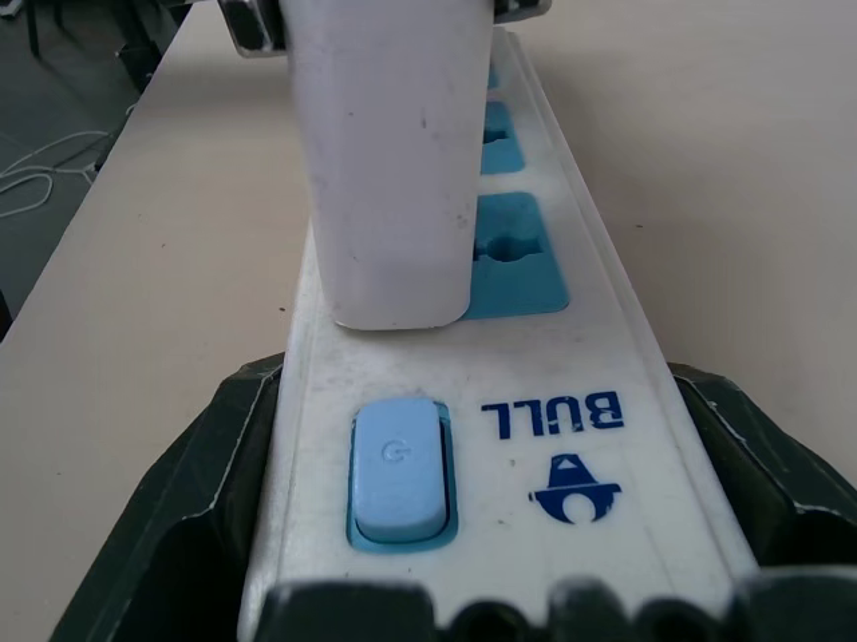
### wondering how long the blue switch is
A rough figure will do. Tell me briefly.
Roughly 0.02 meters at its longest.

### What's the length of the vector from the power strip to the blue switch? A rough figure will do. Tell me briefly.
Somewhere around 0.03 meters.

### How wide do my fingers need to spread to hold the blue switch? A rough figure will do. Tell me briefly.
Close to 0.01 meters.

